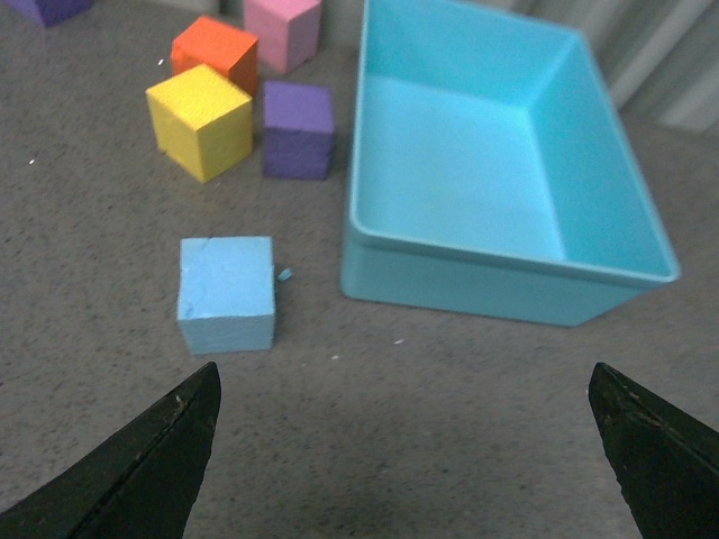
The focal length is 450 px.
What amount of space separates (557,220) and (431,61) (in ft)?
0.758

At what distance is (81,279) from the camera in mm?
323

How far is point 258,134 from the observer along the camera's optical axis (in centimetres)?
43.6

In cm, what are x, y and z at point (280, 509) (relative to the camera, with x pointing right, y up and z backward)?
(-4.9, -14.4, -27.4)

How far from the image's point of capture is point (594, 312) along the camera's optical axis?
0.358 meters

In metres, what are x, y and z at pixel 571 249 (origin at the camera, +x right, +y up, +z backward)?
(0.201, 0.024, -0.425)

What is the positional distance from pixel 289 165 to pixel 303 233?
0.215 feet

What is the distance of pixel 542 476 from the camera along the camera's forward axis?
1.043 ft

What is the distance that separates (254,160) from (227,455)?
0.260 meters

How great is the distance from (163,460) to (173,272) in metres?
0.290

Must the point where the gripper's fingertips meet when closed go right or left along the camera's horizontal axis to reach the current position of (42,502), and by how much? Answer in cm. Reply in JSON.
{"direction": "left", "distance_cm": 5.1}

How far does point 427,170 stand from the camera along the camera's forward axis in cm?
45.8

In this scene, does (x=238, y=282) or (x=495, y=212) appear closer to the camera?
(x=238, y=282)

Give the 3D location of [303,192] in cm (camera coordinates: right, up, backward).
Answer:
(-5.1, 7.5, -40.9)

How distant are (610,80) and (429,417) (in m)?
0.560

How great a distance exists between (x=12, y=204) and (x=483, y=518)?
0.415 meters

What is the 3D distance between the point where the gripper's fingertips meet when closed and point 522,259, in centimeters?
20.9

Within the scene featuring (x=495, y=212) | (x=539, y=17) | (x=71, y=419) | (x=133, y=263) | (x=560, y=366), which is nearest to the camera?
(x=71, y=419)

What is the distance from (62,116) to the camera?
399mm

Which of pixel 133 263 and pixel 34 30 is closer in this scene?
pixel 133 263

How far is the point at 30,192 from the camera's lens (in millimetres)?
352

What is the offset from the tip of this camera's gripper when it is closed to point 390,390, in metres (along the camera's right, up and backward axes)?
(0.014, -0.062, -0.227)

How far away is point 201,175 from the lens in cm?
38.4

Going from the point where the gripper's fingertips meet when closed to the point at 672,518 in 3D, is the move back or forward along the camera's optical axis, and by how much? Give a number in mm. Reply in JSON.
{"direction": "back", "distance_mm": 23}

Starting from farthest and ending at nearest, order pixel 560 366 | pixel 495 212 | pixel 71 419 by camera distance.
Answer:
pixel 495 212
pixel 560 366
pixel 71 419

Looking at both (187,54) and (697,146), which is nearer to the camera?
(187,54)

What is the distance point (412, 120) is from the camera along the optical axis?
0.496 meters
